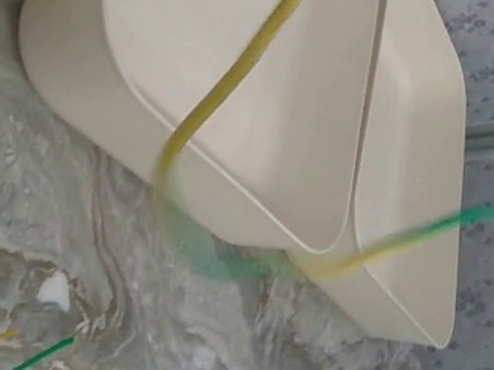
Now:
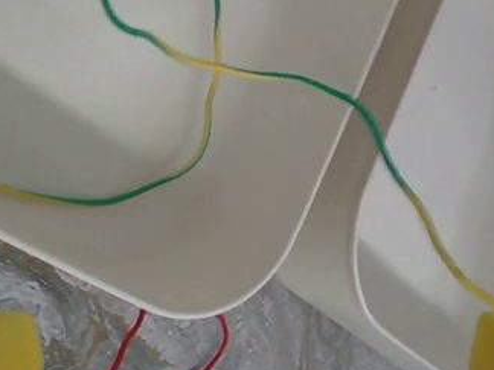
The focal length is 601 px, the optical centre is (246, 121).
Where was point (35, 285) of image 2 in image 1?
out of view
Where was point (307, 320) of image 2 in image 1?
[95, 170]
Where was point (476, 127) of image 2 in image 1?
[263, 14]
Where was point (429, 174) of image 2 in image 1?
[218, 47]
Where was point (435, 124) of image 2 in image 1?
out of view
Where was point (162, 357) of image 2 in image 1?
out of view
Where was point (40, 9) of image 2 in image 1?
out of view
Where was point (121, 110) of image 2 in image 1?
out of view
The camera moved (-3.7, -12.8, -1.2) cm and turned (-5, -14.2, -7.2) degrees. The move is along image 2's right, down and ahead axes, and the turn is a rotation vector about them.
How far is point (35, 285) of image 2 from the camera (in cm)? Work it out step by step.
Match in image 1: out of view, so can't triangulate
Estimated depth: about 24.6 cm
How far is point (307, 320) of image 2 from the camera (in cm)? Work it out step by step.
Match in image 1: (95, 170)
Lens distortion: small
Corrected for the turn = (95, 170) rotated by (5, 14.2, 7.2) degrees = (245, 107)
Parallax in y = 107 - 320 = -213 px
Pixels from centre = 107 - 121 = -14 px
Depth = (focal length * move down - pixels from centre * move ahead) / parallax = (601 * (-12.8) - (-14) * (-1.2)) / (-213) = (-7692.8 - 16.8) / (-213) = -7709.6 / (-213) = 36.2 cm
